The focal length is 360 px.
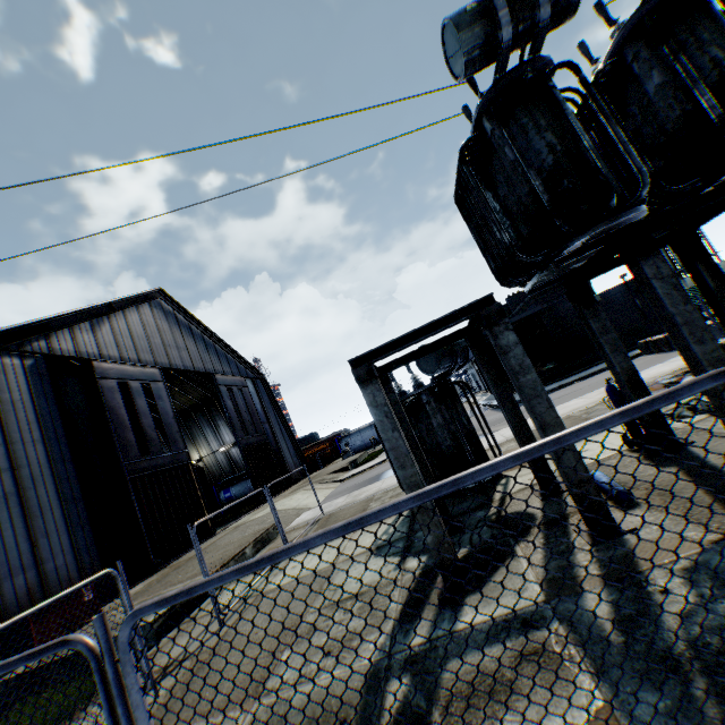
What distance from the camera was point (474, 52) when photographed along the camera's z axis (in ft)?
17.0

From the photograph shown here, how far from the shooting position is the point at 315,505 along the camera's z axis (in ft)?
65.1

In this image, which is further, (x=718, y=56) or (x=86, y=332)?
(x=86, y=332)

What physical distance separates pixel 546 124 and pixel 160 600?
23.5 feet

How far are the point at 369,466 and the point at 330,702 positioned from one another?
22.0 m

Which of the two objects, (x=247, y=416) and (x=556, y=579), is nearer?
(x=556, y=579)

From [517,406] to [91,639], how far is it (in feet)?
22.8

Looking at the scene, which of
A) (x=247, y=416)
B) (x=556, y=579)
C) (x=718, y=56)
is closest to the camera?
(x=556, y=579)

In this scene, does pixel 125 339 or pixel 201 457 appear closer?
pixel 125 339

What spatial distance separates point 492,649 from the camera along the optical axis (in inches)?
147

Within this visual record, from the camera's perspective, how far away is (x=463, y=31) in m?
5.06

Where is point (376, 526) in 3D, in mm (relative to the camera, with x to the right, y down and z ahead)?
(392, 4533, 10039)

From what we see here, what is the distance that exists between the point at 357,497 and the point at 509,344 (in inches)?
479

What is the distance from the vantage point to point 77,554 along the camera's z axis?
44.6 feet

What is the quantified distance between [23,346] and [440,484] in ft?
64.9

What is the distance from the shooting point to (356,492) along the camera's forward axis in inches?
676

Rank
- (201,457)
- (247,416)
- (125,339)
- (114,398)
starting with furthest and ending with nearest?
(201,457)
(247,416)
(125,339)
(114,398)

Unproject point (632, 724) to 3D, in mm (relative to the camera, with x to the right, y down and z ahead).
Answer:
(1863, 2496, 2500)

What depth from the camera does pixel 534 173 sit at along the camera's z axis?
5301 mm

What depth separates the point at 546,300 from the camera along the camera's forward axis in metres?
30.3

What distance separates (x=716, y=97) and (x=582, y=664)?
24.2 ft

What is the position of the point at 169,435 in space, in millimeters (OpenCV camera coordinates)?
(-10948, 4141, 20547)

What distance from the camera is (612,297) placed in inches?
1158
